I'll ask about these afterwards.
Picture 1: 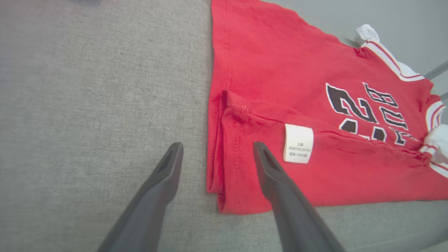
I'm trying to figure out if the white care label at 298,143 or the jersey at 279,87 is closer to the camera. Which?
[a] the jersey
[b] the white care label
[b] the white care label
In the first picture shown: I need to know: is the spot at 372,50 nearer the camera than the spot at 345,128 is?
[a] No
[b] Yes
[a] No
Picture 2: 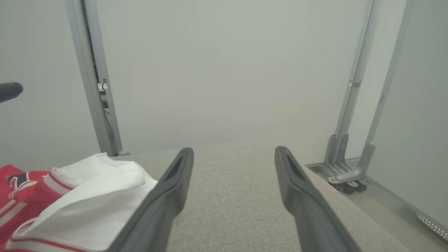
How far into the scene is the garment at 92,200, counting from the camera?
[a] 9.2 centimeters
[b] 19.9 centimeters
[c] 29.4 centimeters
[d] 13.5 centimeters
[b] 19.9 centimeters
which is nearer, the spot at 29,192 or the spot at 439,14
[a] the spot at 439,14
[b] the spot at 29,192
[b] the spot at 29,192
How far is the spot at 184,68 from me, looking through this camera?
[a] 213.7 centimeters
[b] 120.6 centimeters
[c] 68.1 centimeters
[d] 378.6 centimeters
[c] 68.1 centimeters
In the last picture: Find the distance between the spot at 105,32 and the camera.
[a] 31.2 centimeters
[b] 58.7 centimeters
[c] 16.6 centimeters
[b] 58.7 centimeters
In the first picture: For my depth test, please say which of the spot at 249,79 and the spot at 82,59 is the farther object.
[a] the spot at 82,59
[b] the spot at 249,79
[b] the spot at 249,79
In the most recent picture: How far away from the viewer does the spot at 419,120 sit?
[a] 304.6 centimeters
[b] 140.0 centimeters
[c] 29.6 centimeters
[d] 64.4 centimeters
[d] 64.4 centimeters
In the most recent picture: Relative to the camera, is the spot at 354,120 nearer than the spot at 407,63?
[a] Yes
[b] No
[b] No
